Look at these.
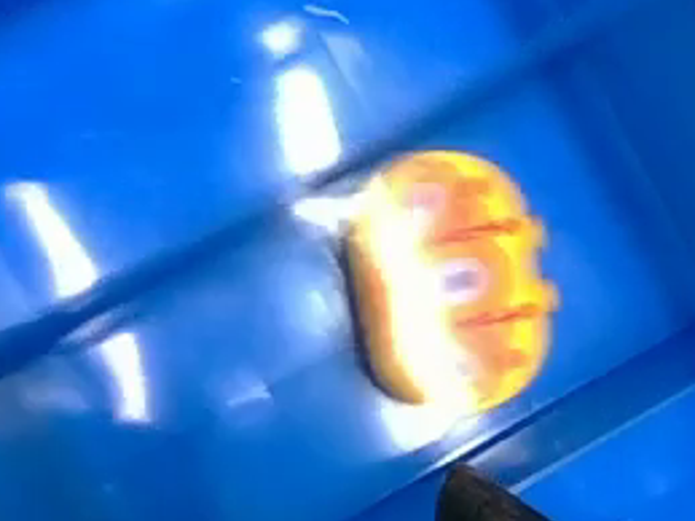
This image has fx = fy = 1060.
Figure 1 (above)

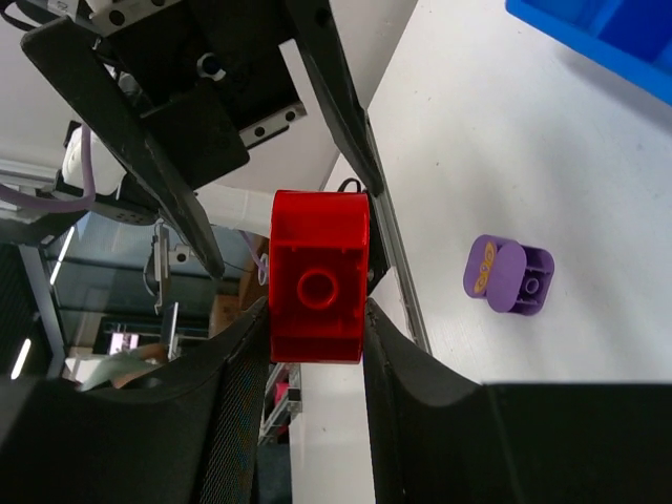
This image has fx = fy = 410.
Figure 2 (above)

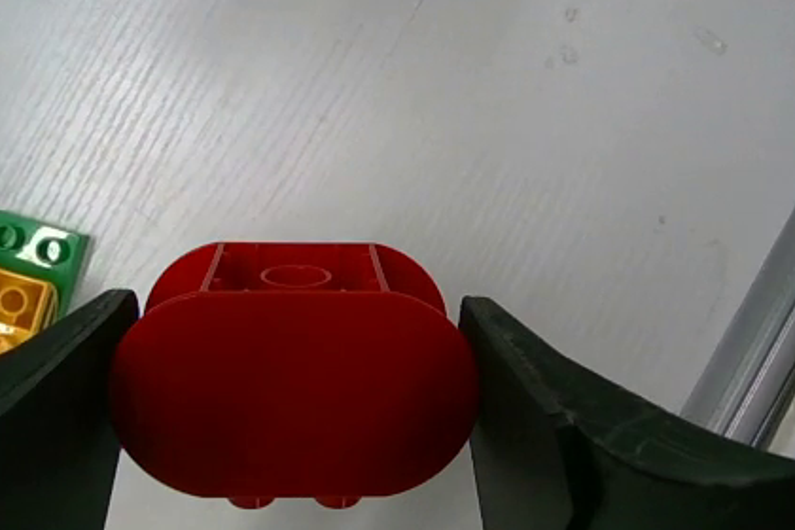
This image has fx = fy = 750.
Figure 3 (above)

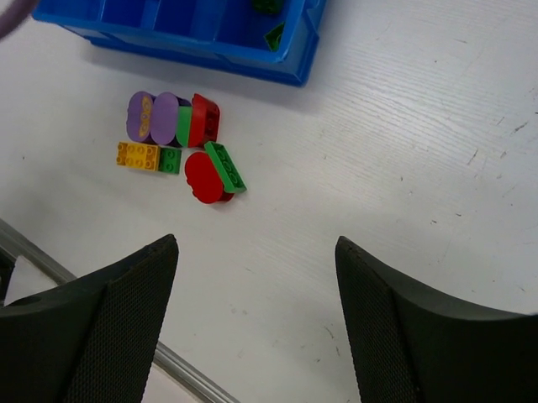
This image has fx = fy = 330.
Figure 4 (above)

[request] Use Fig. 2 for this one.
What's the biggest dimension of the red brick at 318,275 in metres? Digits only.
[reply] 0.057
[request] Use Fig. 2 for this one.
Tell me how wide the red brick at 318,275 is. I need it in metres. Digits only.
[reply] 0.033
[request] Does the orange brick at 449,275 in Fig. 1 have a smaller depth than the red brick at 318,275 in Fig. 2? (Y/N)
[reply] N
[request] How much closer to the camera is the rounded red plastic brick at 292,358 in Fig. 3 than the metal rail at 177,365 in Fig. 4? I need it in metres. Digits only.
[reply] 0.316
